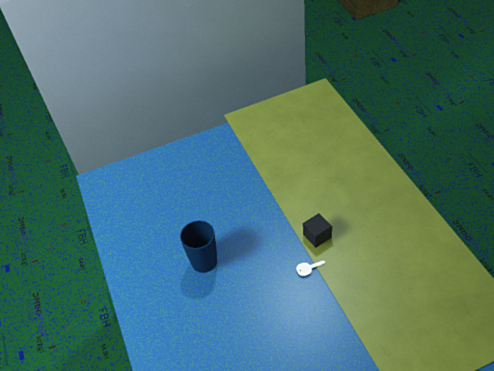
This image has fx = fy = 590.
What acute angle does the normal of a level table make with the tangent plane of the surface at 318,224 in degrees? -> 90
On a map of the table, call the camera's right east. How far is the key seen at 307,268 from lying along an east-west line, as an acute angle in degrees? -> 19
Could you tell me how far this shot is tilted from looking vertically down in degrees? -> 40
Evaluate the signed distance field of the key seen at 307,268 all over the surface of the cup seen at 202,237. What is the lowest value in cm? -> 14.1
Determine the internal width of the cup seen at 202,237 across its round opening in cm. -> 5.5
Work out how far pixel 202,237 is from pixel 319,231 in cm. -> 20.6
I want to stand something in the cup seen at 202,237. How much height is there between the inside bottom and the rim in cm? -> 7.6
